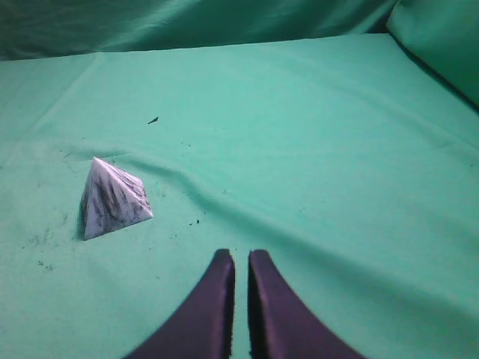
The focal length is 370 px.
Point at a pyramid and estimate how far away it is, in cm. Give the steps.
Position in the image: (114, 203)
Endpoints: (96, 158), (119, 228)
Apparent span = sqrt((119 - 96)^2 + (228 - 158)^2) = 74 px
Actual span: about 6.3 cm
Distance from the camera = focal length * actual span / apparent span = 370 * 6.3 / 74 = 31.5 cm
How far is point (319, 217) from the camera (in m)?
0.31
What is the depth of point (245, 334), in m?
0.23
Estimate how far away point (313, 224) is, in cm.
30.3
